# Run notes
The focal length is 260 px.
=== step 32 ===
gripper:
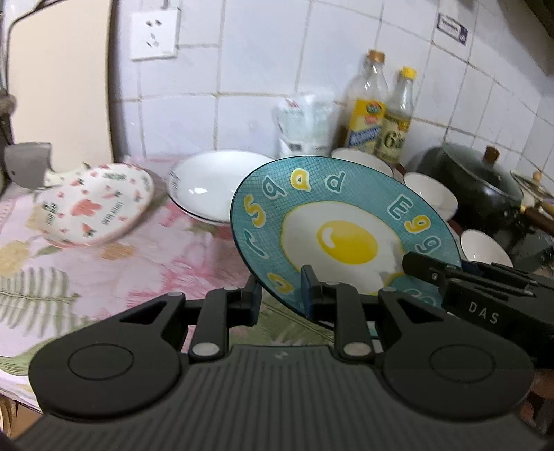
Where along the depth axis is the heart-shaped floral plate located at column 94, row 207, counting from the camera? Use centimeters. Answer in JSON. {"value_cm": 33.0}
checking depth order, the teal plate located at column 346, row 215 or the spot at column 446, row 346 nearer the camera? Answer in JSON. {"value": "spot at column 446, row 346"}
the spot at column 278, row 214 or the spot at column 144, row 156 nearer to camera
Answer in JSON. {"value": "spot at column 278, row 214"}
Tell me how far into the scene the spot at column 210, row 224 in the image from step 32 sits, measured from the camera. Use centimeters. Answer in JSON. {"value_cm": 35.0}
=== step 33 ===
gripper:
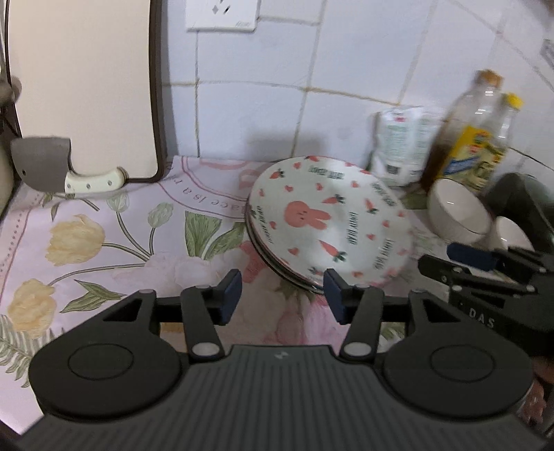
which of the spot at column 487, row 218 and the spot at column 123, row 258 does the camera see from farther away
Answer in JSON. {"value": "spot at column 487, row 218"}
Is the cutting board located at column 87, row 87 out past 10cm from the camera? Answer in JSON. {"value": true}
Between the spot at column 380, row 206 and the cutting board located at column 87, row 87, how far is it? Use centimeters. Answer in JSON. {"value_cm": 42.4}
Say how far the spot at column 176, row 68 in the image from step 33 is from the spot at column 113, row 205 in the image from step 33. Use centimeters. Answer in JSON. {"value_cm": 20.3}
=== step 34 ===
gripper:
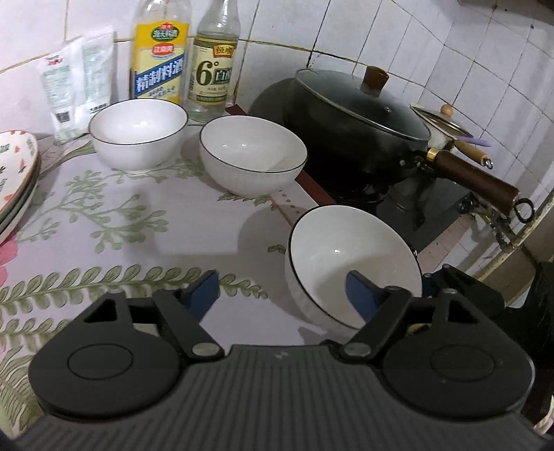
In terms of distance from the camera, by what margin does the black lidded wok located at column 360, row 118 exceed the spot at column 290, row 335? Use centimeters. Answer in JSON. {"value_cm": 10.7}
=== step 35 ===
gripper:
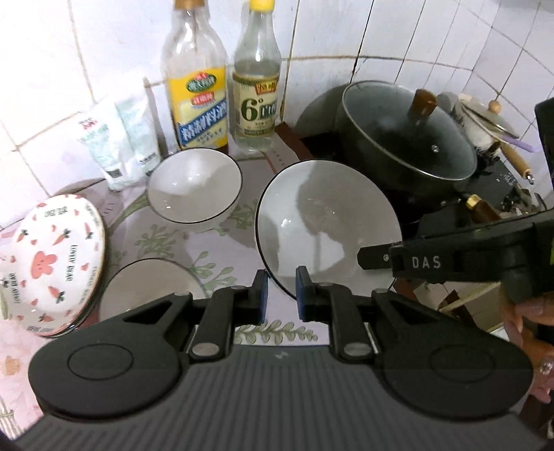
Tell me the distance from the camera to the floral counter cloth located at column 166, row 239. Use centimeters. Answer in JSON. {"value_cm": 31.2}
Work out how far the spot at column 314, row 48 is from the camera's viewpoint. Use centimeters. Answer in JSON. {"value_cm": 36.5}
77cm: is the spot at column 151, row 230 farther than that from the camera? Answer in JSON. {"value": false}
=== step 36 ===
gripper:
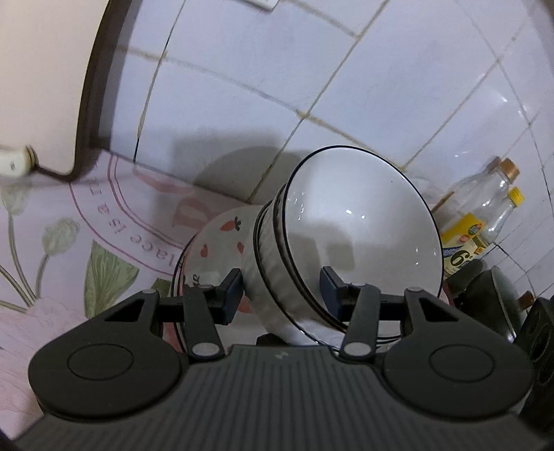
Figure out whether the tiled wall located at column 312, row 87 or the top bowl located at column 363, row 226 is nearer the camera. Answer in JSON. {"value": "top bowl"}
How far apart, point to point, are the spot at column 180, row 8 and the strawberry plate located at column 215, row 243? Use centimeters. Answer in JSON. {"value_cm": 20.2}
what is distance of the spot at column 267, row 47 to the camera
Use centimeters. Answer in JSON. {"value_cm": 19.0}
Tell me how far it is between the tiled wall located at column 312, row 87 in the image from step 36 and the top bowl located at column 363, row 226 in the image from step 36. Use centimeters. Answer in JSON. {"value_cm": 13.6}
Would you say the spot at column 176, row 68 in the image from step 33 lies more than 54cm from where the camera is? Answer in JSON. {"value": false}
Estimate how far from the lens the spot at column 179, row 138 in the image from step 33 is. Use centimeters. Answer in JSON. {"value_cm": 36.5}
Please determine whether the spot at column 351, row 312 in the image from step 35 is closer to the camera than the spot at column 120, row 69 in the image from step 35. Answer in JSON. {"value": true}
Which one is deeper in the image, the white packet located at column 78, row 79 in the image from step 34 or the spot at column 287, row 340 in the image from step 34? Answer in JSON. {"value": "white packet located at column 78, row 79 in the image from step 34"}
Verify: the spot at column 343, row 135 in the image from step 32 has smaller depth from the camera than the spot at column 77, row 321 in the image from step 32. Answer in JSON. {"value": false}
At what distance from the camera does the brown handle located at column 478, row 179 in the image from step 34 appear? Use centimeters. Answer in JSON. {"value_cm": 22.8}
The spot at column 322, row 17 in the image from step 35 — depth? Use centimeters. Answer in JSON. {"value_cm": 31.9}
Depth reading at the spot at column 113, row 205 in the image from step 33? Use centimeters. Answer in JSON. {"value_cm": 30.1}
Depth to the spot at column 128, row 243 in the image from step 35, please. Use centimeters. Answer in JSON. {"value_cm": 30.2}
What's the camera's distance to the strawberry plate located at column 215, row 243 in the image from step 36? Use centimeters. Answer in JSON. {"value_cm": 20.2}
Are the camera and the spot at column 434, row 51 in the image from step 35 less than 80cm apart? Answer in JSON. {"value": true}
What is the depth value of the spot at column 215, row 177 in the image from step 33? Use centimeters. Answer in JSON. {"value_cm": 36.3}
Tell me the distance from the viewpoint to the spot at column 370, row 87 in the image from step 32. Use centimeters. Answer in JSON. {"value_cm": 43.3}
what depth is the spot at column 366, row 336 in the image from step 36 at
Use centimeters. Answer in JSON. {"value_cm": 6.5}
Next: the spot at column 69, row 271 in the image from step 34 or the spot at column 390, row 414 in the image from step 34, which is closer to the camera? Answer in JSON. {"value": "spot at column 390, row 414 in the image from step 34"}
